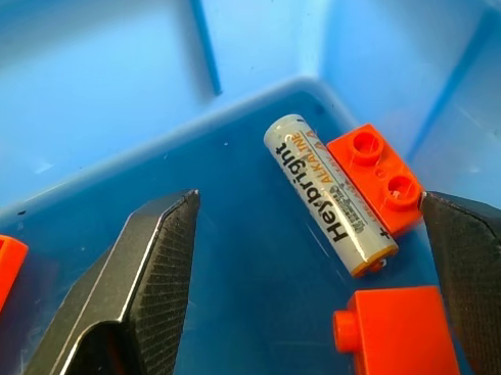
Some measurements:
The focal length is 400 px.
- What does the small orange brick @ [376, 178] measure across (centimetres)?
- 1.5 centimetres
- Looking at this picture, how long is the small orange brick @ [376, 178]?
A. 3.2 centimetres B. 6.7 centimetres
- A
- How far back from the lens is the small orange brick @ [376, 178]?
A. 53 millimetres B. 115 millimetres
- B
